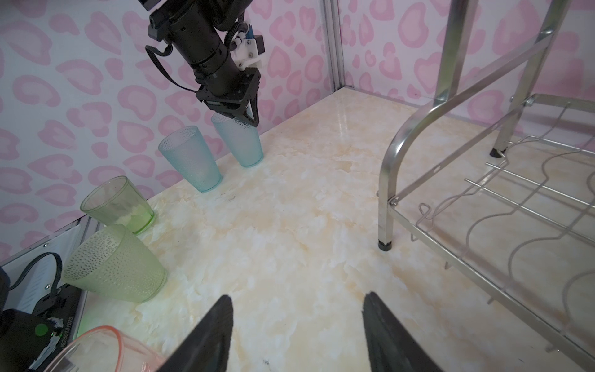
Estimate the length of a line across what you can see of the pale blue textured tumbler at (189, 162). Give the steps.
Real size ~ 6.9 cm
Opposite edges: (177, 170), (209, 150)
Size in the image = sqrt((209 - 177)**2 + (170 - 150)**2) = 38 px
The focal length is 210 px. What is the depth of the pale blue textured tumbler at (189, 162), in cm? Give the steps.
Distance from the camera = focal length * real size / size in the image = 210 * 6.9 / 38 = 38.1 cm
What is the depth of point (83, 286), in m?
0.246
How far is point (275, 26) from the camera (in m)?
0.533
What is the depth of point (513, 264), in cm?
21.8
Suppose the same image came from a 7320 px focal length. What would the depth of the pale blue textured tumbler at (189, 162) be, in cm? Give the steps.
Distance from the camera = focal length * real size / size in the image = 7320 * 6.9 / 38 = 1329.2 cm
